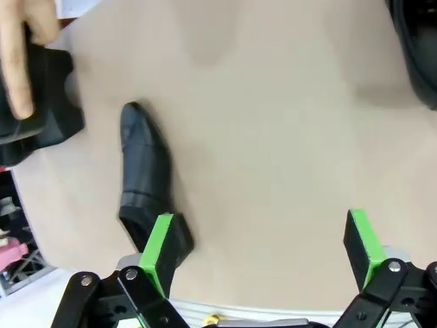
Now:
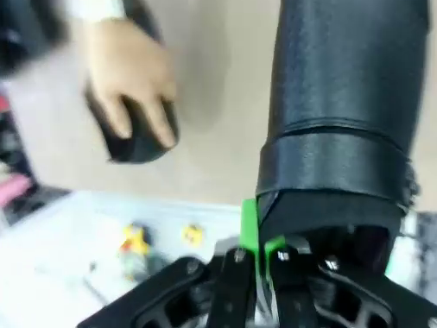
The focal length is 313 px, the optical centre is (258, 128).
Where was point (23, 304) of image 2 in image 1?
out of view
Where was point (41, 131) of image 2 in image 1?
[48, 215]
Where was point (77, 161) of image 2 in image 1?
[92, 252]
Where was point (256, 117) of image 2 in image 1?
[306, 232]
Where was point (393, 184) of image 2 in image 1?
on the gripper
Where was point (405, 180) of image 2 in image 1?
on the gripper
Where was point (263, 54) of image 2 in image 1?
[316, 172]
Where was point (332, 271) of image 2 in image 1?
on the gripper
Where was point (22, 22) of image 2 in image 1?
hidden
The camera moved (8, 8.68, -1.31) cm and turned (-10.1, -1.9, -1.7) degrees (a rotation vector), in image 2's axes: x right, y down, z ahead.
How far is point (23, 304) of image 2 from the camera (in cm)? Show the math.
Same point in image 1: out of view, so can't triangulate
Estimated depth ~ 129.6 cm
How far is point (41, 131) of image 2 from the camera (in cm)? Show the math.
Same point in image 1: (48, 215)
Lens distortion: too large to triangulate
Estimated depth ~ 78.0 cm
